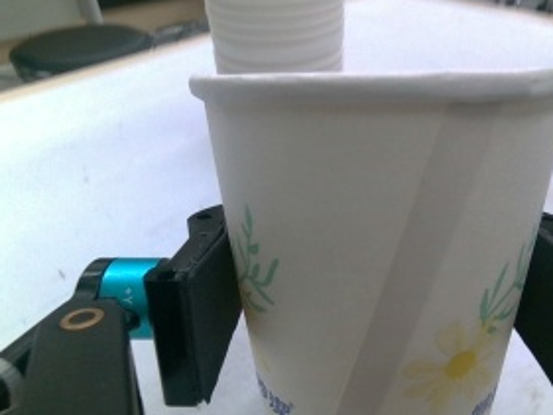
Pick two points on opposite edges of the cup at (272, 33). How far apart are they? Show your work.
Real size ≈ 6.6 cm
Edge pixels: (211, 33), (341, 33)
Size in the image = 341 - 211 = 130 px
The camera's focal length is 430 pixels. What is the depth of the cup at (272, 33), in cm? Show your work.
Distance from the camera = focal length * real size / size in the image = 430 * 6.6 / 130 = 21.8 cm
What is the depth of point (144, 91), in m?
0.313
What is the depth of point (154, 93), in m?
0.309
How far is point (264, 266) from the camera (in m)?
0.074
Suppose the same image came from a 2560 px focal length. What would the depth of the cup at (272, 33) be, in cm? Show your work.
Distance from the camera = focal length * real size / size in the image = 2560 * 6.6 / 130 = 130.0 cm
